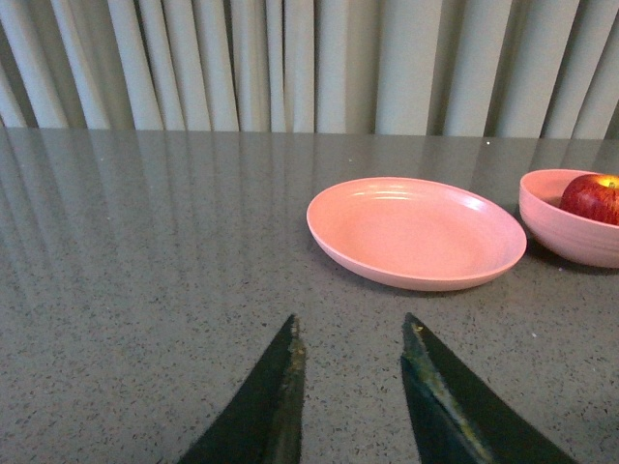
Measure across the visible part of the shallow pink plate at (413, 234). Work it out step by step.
Real size: about 18.2 cm
Edge pixels: (307, 218), (524, 250)
Size in pixels = sqrt((524 - 307)^2 + (250 - 218)^2) = 219 px
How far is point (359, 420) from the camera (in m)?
0.206
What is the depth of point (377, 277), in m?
0.288
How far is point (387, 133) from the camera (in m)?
0.727
